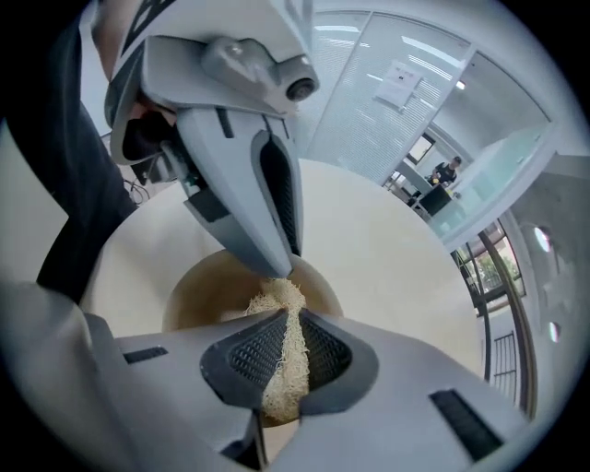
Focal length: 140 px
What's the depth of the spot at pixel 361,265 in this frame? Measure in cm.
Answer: Approx. 19.0 cm.
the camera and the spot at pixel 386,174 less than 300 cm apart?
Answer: Yes.
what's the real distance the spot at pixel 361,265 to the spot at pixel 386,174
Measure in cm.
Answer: Approx. 146.5 cm.
